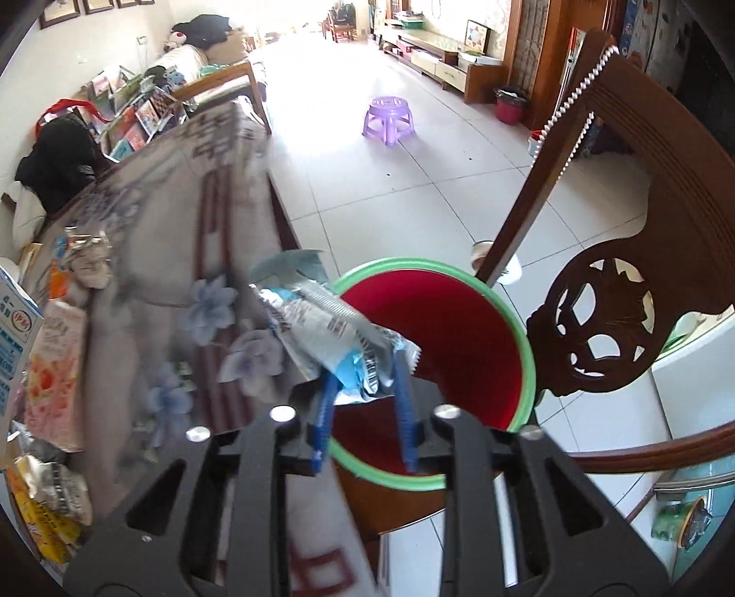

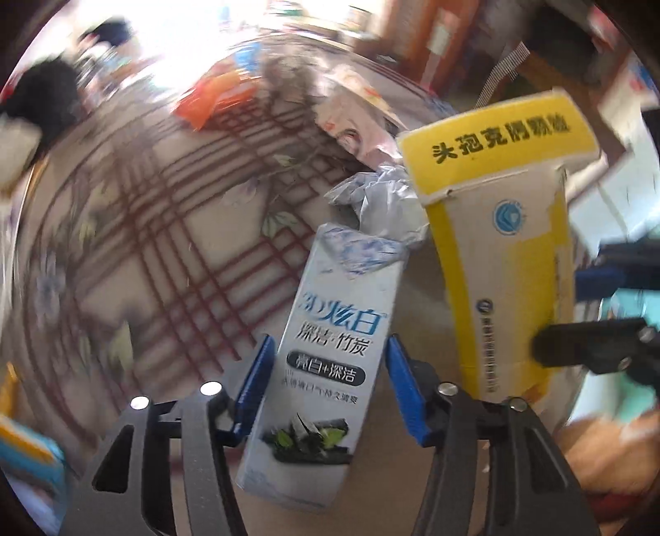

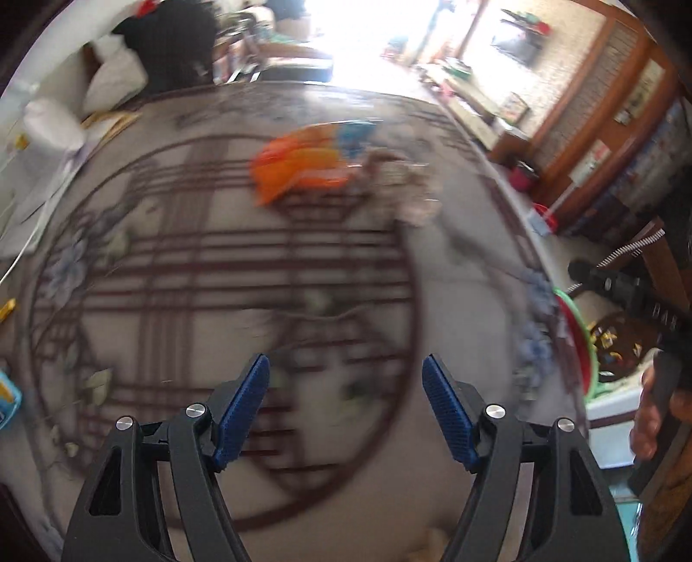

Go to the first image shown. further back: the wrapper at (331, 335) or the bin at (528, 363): bin
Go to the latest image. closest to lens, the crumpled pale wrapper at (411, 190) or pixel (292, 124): crumpled pale wrapper at (411, 190)
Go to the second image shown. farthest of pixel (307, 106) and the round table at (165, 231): pixel (307, 106)
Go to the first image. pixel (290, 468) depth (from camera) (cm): 7
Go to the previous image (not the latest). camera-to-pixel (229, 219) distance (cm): 19
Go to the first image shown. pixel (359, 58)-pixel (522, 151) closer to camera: pixel (522, 151)
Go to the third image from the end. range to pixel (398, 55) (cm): 233
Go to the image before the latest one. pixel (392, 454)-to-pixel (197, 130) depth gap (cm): 9
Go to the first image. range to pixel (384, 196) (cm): 130
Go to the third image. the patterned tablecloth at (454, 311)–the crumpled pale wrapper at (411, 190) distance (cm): 12
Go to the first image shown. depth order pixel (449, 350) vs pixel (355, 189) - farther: pixel (355, 189)
